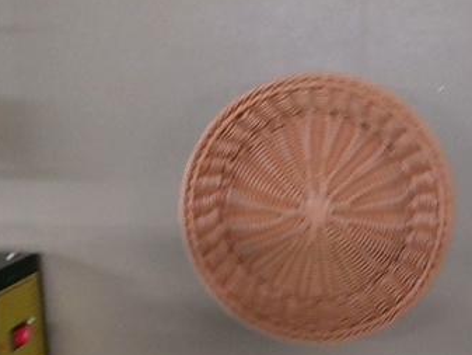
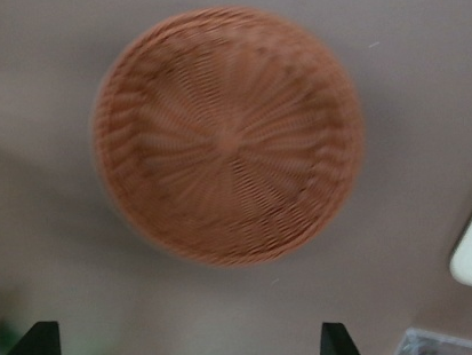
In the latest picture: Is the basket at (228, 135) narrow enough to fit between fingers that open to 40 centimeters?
Yep.
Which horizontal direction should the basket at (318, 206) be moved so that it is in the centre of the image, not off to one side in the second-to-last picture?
Left.
